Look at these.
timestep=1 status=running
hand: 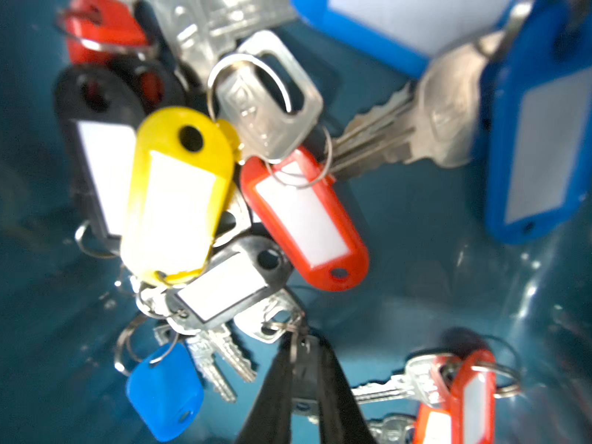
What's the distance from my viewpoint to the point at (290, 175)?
Around 6.3 cm

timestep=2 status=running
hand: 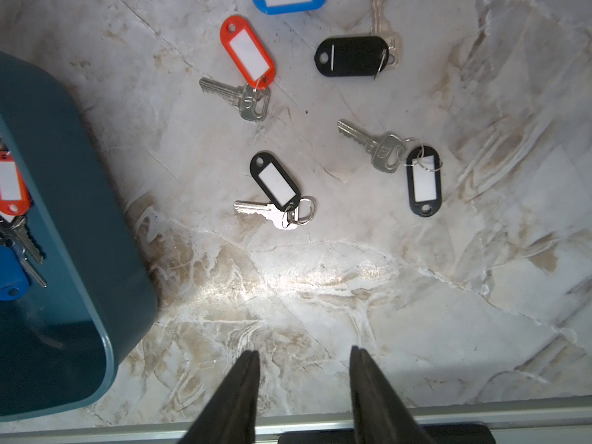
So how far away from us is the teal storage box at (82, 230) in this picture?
Around 16.8 cm

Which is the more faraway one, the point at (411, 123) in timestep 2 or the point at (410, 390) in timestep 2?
The point at (410, 390) in timestep 2

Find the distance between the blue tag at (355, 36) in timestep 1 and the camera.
Around 4.9 cm

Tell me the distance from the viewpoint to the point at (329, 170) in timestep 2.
Around 18.7 cm

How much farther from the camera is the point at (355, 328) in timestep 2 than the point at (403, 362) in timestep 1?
12.4 cm

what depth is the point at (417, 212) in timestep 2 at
Around 18.4 cm

